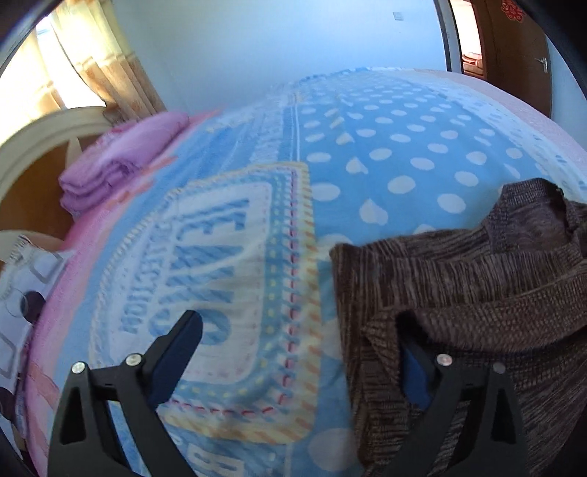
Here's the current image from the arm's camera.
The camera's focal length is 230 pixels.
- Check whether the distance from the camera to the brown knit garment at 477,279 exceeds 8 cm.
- yep
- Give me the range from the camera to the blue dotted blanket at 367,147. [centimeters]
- I'd say 24.4 cm.
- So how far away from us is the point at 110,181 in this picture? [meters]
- Roughly 0.492 m.
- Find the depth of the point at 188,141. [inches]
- Roughly 20.4 in.
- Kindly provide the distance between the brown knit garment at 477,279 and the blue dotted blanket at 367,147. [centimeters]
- approx 20.1 cm
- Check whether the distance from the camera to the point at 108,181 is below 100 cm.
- yep
